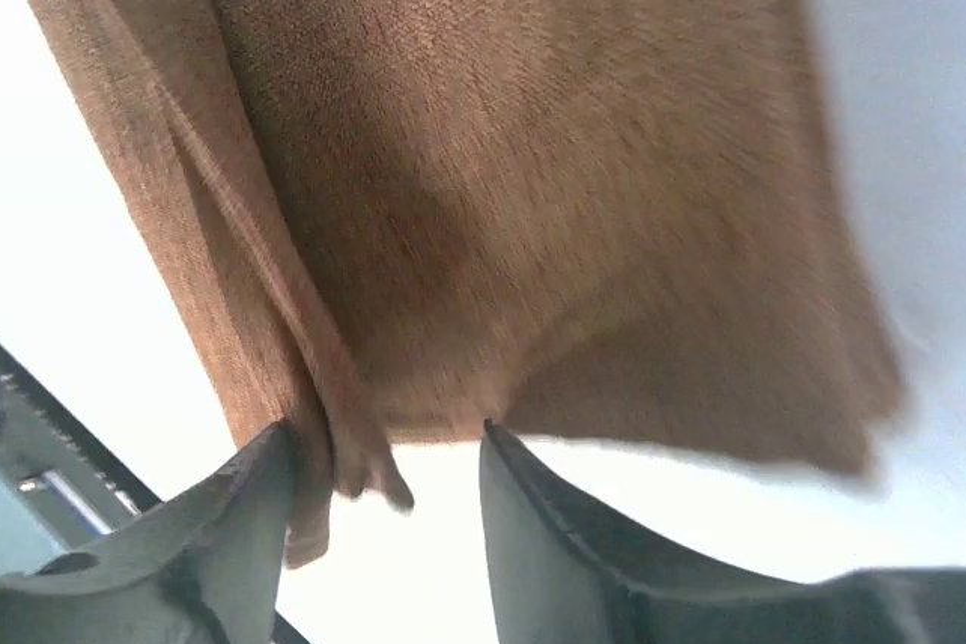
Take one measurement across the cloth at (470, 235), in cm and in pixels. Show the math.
Real size ≈ 13.4 cm
Opposite edges: (166, 282), (832, 180)
Size in pixels = sqrt((832 - 166)^2 + (282 - 180)^2) = 674 px
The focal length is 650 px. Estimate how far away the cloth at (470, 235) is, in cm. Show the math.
Distance = focal length * real size / size in pixels = 650 * 13.4 / 674 = 12.9 cm
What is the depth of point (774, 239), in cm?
10.5
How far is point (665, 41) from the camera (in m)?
0.099
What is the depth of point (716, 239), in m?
0.110
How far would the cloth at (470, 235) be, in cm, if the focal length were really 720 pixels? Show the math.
Distance = focal length * real size / size in pixels = 720 * 13.4 / 674 = 14.3 cm
